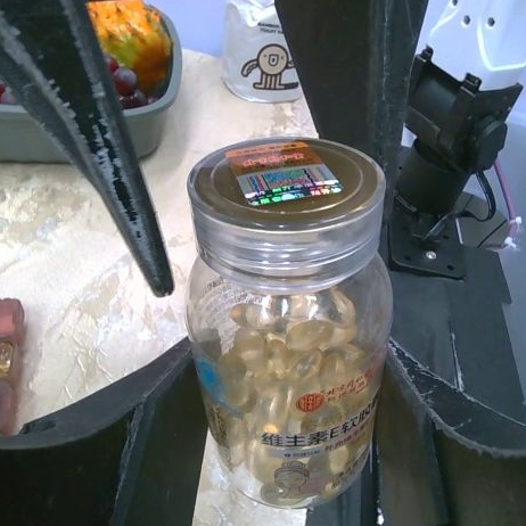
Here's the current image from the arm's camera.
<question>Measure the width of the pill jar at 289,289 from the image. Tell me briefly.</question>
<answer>4.8 cm wide.</answer>
